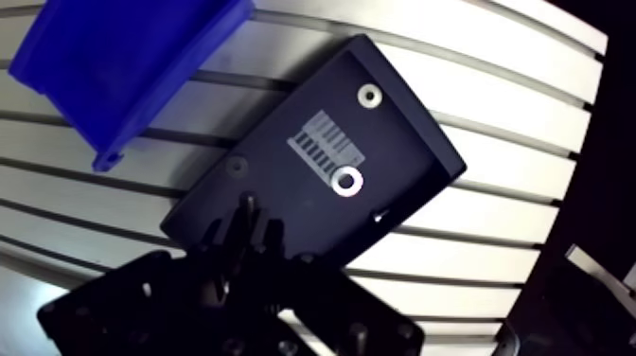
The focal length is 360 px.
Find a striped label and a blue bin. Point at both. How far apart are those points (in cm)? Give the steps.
Striped label: at (321, 144), depth ≈ 26.9 cm
Blue bin: at (111, 53), depth ≈ 24.2 cm
Gap in the image plane ≈ 18.3 cm
Depth gap = 26.9 - 24.2 = 2.7 cm
Distance = √(gap in the image plane² + depth gap²) = √(18.3² + 2.7²) = 18.5 cm
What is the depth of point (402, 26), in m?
0.242
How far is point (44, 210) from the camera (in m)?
0.298
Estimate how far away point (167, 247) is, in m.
0.311
